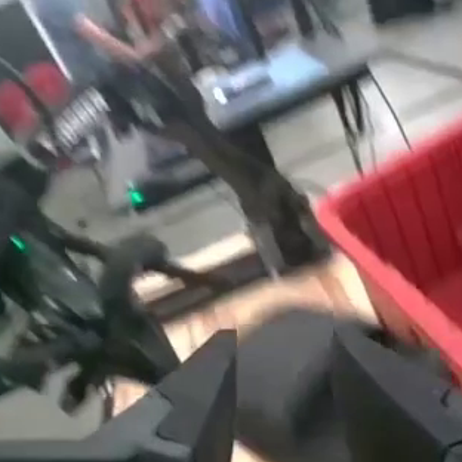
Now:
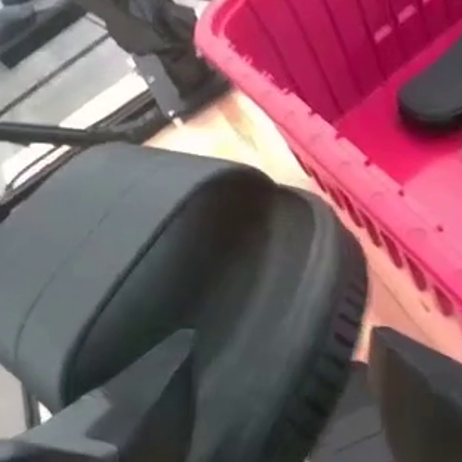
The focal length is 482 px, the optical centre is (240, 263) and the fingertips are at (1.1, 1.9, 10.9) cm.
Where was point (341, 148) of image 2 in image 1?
[435, 316]
